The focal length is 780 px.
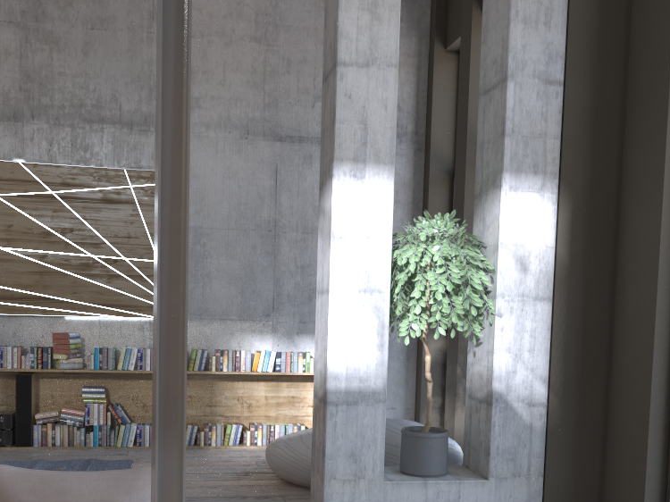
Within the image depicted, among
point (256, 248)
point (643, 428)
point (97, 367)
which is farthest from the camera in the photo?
point (256, 248)

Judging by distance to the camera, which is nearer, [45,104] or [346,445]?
[346,445]

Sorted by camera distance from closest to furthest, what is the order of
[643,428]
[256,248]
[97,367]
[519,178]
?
[643,428] < [519,178] < [97,367] < [256,248]

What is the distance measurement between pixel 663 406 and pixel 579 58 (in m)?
2.37

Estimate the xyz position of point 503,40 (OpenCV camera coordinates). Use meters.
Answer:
(1.12, -1.38, 5.48)

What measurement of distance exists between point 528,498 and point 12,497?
383 cm

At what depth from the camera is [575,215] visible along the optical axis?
542 centimetres

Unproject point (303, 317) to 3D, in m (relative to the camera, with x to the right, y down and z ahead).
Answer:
(-0.34, 0.72, 8.45)

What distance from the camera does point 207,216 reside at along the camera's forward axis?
327 inches

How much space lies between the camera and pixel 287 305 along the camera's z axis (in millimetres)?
8425

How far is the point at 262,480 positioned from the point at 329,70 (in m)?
3.40

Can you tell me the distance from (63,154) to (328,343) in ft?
14.2

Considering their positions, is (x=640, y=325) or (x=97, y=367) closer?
(x=640, y=325)

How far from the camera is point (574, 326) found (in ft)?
17.6

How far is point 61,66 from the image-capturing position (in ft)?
26.6

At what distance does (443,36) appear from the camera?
8749 millimetres

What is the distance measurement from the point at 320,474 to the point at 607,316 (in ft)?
7.42

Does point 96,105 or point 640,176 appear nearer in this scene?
point 640,176

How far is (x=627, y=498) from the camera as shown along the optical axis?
5.05 m

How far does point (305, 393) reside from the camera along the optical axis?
27.6 ft

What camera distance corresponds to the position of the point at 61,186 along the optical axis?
8.02 m

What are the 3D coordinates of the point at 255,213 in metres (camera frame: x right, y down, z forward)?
(-0.84, -0.39, 8.42)

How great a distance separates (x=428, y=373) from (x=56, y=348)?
408 centimetres
